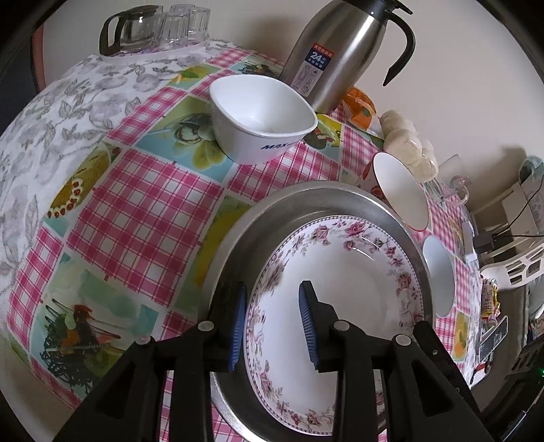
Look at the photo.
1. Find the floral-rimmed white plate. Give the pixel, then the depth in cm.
[343, 289], 17.1 cm
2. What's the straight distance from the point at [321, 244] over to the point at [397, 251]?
around 8.3 cm
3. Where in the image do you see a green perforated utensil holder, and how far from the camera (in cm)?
I can't see the green perforated utensil holder here.
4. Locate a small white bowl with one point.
[258, 115]
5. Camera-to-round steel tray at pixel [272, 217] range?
around 14.2 cm
